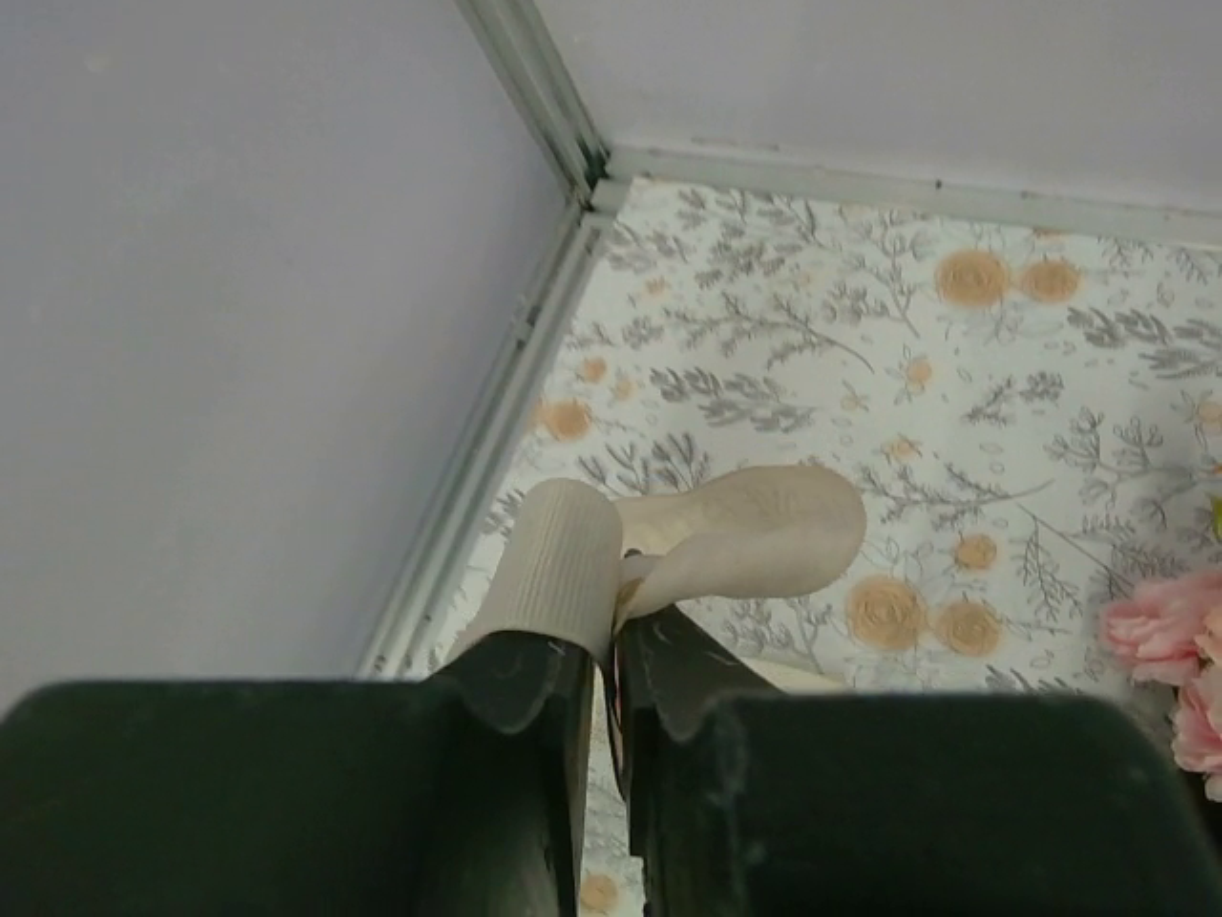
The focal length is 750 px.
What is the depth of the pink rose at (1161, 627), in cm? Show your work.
Actual size ≈ 4.1 cm
Endpoints: (1161, 581), (1161, 681)
Size in pixels = 681 - 581 = 100 px
Depth = focal length × actual size / size in pixels = 750 × 4.1 / 100 = 30.7 cm
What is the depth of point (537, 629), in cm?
9.8
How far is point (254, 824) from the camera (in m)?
0.030
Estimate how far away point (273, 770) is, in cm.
3.2
